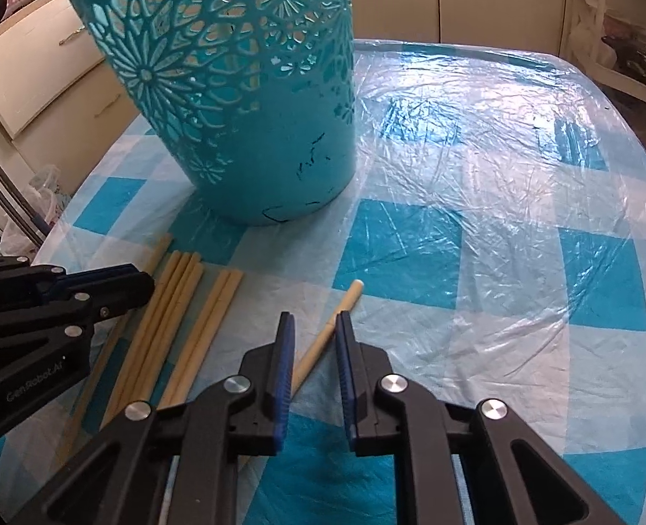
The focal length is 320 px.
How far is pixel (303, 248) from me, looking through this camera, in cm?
15.6 cm.
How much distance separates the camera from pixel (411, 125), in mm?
197 mm.
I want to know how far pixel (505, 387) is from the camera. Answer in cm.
10.3 cm.
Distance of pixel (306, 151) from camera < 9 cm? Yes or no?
No.
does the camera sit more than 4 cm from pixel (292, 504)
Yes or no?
Yes.
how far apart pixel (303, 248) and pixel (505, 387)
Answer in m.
0.110 m.
